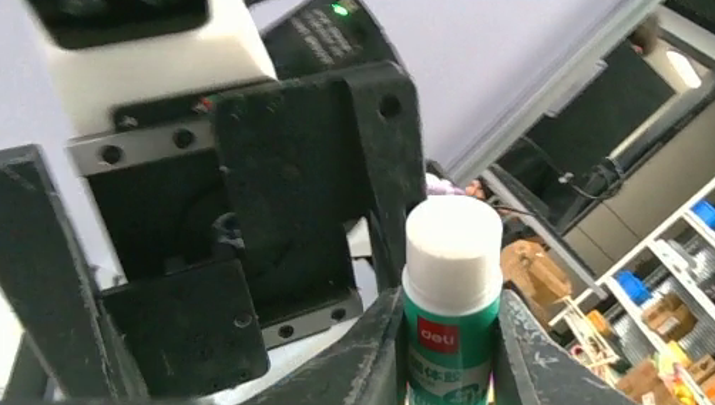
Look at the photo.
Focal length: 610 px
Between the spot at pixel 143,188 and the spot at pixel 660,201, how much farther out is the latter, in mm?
4263 millimetres
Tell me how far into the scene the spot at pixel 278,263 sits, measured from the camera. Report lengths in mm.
214 millimetres
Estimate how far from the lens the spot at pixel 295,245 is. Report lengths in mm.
210 millimetres
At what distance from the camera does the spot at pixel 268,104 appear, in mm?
185 millimetres
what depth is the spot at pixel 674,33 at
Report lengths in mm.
4929 millimetres
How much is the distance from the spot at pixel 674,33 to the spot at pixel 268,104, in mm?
5659 millimetres
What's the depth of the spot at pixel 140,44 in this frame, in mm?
181 millimetres
